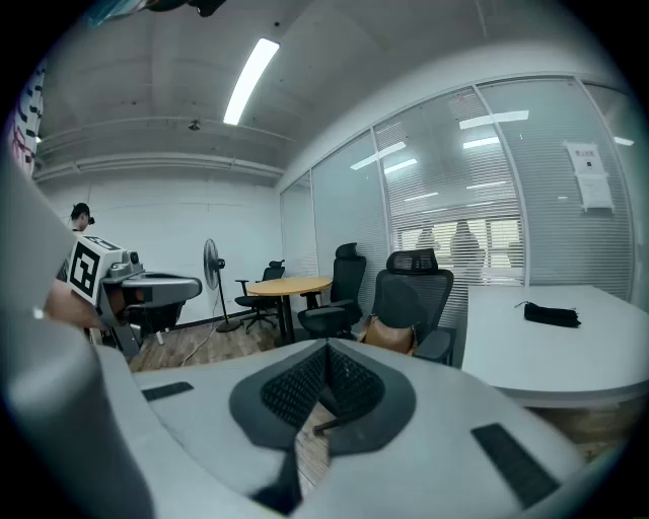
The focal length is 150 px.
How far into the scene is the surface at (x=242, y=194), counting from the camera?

The depth is 2.70 m.

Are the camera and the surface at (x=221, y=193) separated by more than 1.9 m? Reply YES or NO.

YES

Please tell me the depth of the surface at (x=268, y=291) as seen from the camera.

The surface at (x=268, y=291) sits about 1.40 m away.

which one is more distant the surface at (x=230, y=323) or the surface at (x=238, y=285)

My answer is the surface at (x=238, y=285).

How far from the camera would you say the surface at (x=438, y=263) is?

It's roughly 1.04 m from the lens.

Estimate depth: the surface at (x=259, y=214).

Estimated at 2.87 m.

